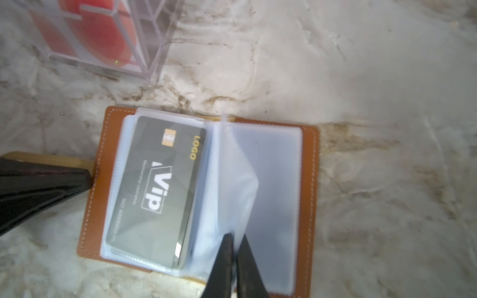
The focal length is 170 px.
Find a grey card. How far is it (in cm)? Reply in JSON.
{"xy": [151, 213], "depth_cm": 10.8}
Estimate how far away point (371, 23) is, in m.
0.12
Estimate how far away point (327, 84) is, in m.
0.12
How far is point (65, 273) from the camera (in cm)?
11.9
